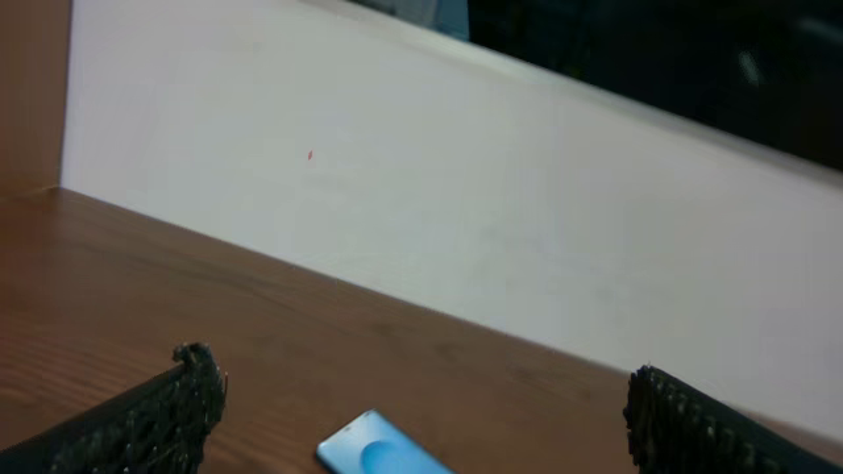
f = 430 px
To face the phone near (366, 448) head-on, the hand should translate 1.9 in left and 9.4 in down.
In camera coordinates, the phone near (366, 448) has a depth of 13.9 in.
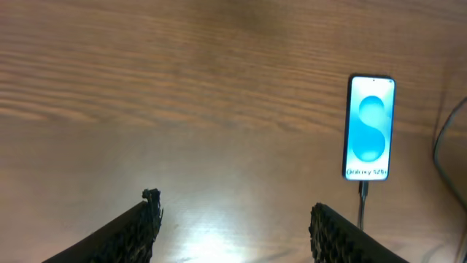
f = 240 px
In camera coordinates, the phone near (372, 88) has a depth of 14.0 in.
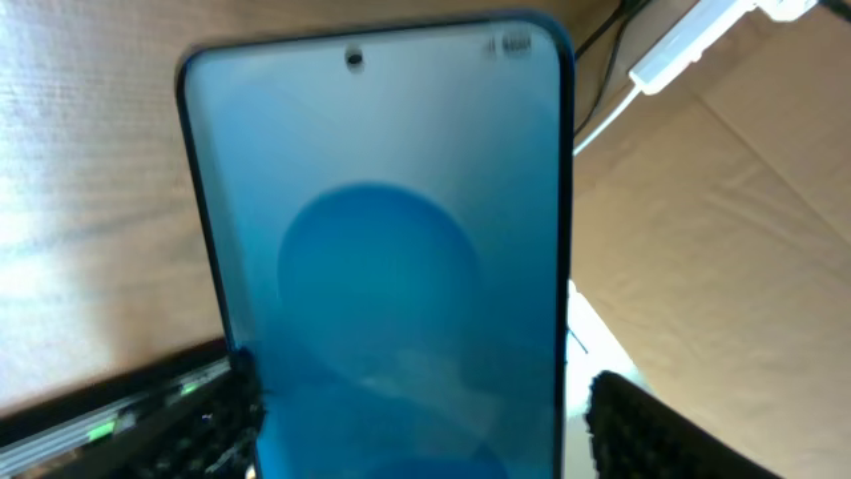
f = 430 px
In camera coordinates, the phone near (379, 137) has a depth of 3.1 in.
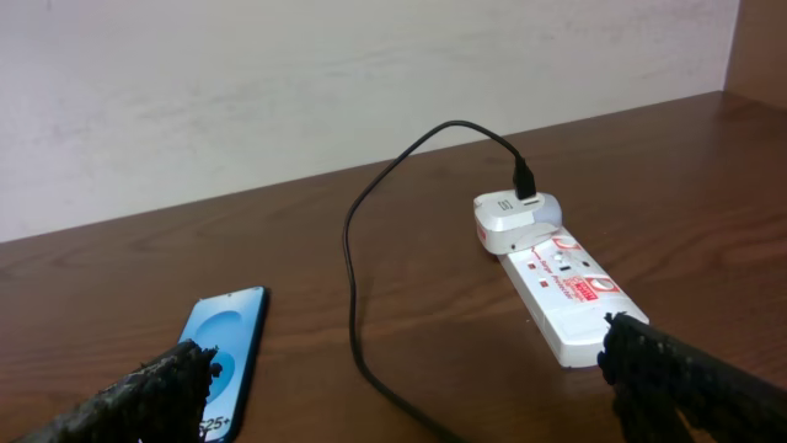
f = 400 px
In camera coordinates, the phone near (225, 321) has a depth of 13.8 in.
